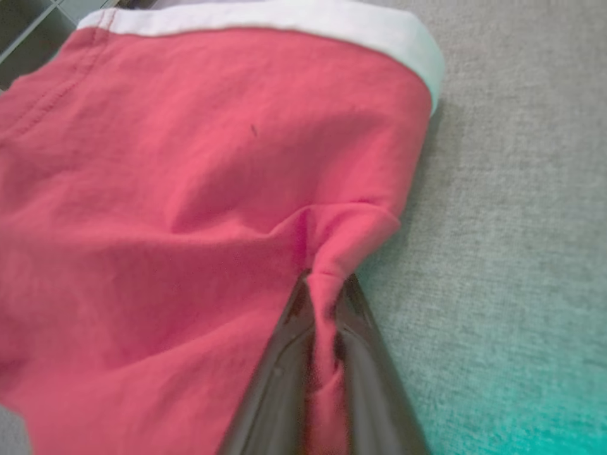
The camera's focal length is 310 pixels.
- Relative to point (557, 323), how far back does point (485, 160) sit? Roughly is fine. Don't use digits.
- one inch
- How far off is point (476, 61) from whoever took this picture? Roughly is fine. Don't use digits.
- five inches
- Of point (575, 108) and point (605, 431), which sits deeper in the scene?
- point (575, 108)
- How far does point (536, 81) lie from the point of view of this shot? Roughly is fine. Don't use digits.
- four inches
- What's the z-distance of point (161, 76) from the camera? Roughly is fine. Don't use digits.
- five inches
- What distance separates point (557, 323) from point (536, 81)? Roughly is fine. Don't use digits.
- three inches
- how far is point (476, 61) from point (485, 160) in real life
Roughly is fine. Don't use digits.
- two inches
